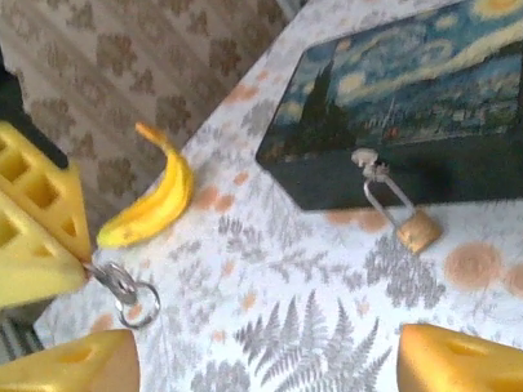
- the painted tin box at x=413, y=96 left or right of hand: right
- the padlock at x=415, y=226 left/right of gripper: right
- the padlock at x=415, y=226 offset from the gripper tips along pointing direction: 28 cm
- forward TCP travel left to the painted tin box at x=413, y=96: 33 cm
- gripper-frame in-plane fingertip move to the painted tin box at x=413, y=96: right by 13 cm; down by 6 cm
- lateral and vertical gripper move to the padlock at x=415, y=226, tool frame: right by 13 cm; down by 15 cm
